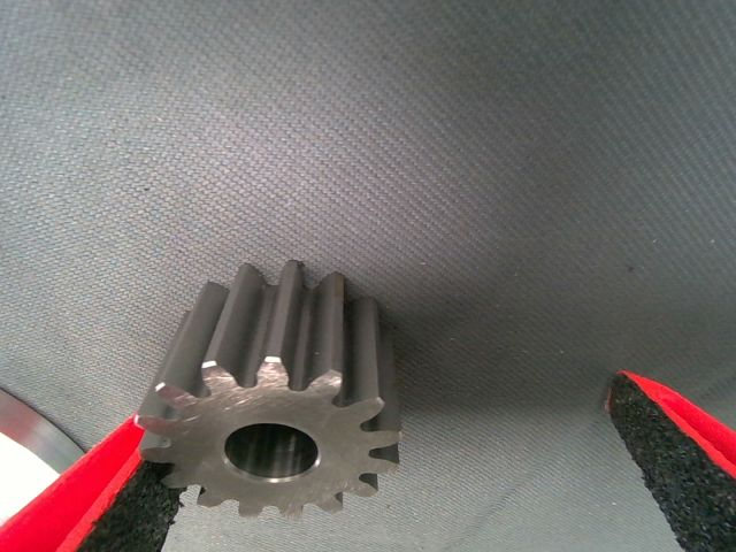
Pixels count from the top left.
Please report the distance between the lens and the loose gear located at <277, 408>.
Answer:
Approx. 2.5 in.
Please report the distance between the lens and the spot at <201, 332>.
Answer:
Approx. 2.8 in.
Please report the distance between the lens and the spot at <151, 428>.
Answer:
Approx. 2.6 in.
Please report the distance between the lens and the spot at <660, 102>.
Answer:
Approx. 2.7 in.
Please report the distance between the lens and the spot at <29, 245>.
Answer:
Approx. 3.0 in.
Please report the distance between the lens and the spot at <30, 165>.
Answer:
Approx. 2.7 in.
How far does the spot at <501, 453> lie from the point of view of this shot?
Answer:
Approx. 4.5 in.
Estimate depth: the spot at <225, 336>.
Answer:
Approx. 2.5 in.
